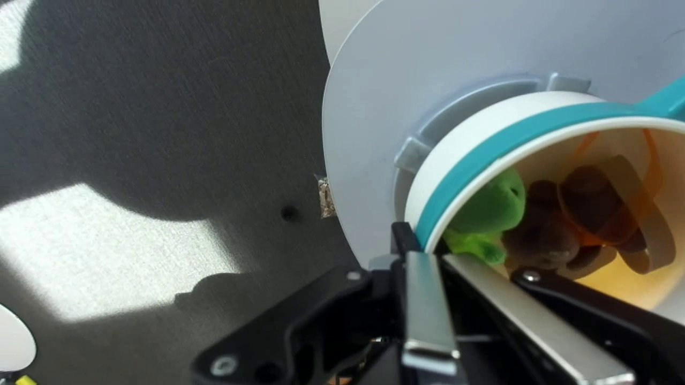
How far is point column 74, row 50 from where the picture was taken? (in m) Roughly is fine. 1.5 metres
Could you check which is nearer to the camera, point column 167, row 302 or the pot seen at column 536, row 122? The pot seen at column 536, row 122
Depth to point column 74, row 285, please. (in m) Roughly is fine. 2.0 metres
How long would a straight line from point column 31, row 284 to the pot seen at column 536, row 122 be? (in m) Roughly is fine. 2.6 metres
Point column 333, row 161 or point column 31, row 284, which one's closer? Point column 333, row 161
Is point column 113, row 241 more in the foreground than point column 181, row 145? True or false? False
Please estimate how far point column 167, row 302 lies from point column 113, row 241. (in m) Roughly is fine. 0.4 metres
